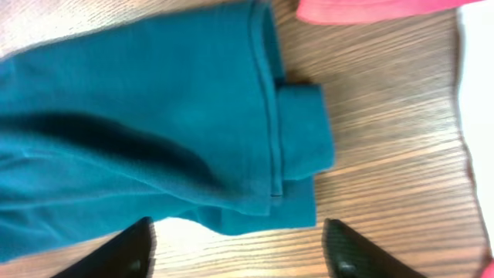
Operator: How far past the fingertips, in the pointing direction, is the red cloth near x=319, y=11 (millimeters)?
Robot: Approximately 92 millimeters
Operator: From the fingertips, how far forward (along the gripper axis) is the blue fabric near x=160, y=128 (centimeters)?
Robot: Approximately 11.2 centimeters
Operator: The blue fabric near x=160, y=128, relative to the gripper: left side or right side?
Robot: Left
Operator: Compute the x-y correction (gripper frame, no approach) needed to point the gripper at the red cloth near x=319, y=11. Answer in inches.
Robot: 1.7 inches to the right, 3.1 inches up
